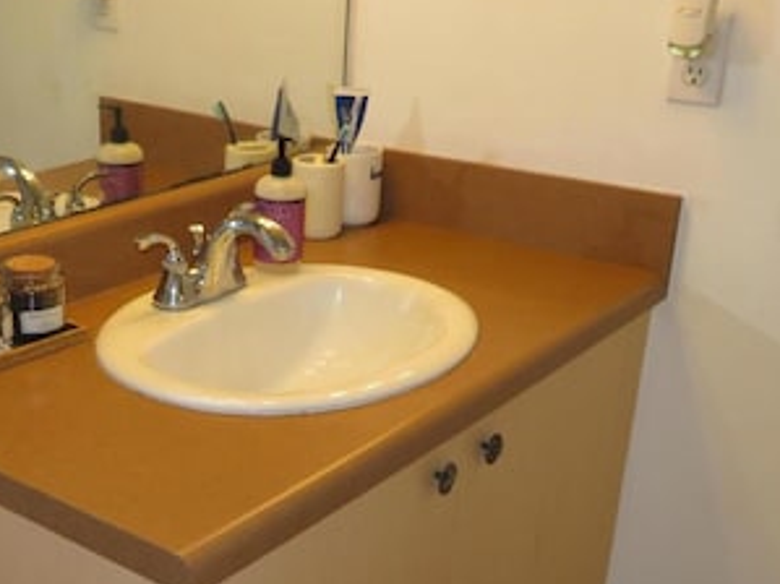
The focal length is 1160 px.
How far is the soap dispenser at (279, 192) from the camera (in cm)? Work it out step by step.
Edge pixels: (285, 137), (256, 261)
Actual size: about 17.8 cm
Size in pixels = sqrt((285 - 256)^2 + (261 - 137)^2) = 127 px
Depth = focal length * actual size / size in pixels = 1160 * 17.8 / 127 = 162.6 cm
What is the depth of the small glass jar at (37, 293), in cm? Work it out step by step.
Edge pixels: (32, 253), (32, 341)
Actual size: about 10.1 cm
Size in pixels = 341 - 253 = 88 px
Depth = focal length * actual size / size in pixels = 1160 * 10.1 / 88 = 133.1 cm
